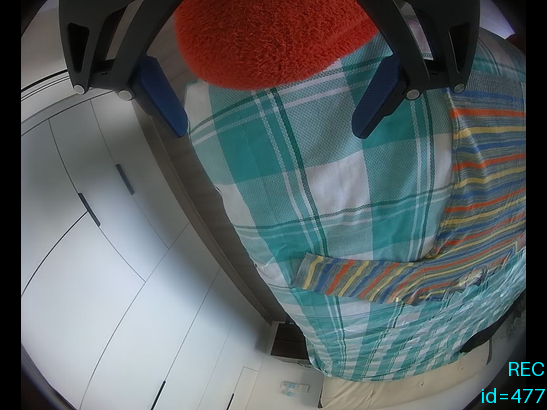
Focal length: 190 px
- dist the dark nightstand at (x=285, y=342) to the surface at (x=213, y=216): 119 cm.
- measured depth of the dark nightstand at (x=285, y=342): 123 cm.
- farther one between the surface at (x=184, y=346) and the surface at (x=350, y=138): The surface at (x=184, y=346).
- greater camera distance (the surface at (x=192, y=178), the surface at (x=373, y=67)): The surface at (x=192, y=178).
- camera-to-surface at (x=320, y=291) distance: 35 cm.
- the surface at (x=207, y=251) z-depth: 109 cm.
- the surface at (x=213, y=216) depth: 106 cm.
